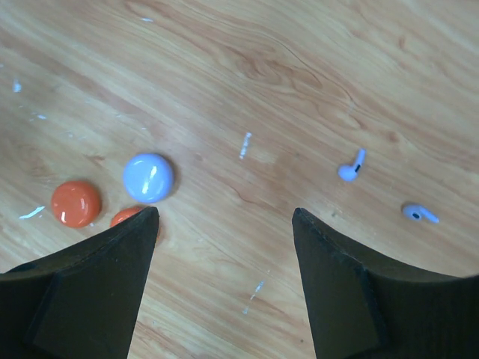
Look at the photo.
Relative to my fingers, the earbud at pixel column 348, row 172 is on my right.
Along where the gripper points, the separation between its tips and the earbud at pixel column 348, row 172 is 3.6 in.
